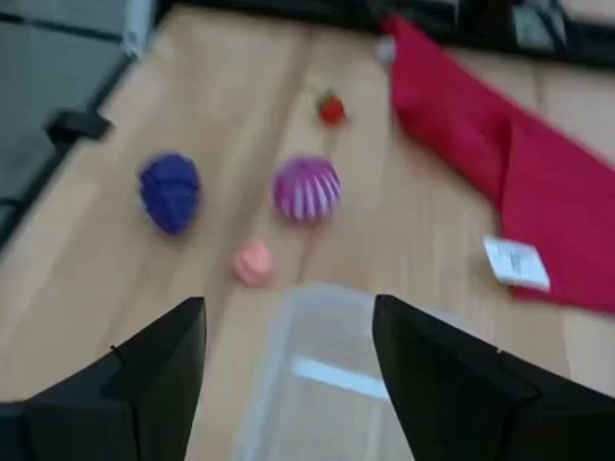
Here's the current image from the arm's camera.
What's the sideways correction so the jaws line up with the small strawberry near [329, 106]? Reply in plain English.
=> Should be 2.6 inches to the right.
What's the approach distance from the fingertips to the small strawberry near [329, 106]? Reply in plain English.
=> Approx. 12.9 inches.
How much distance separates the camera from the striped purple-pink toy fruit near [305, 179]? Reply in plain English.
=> That's 12.7 inches.
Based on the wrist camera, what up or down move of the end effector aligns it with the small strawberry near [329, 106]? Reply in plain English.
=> 1.3 inches up in the wrist view.
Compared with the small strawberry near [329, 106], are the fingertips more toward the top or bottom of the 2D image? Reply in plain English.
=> The fingertips are closer to the bottom edge than the small strawberry near [329, 106].
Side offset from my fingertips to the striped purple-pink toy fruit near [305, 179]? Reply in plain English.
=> For the striped purple-pink toy fruit near [305, 179]: 1.3 inches to the right.
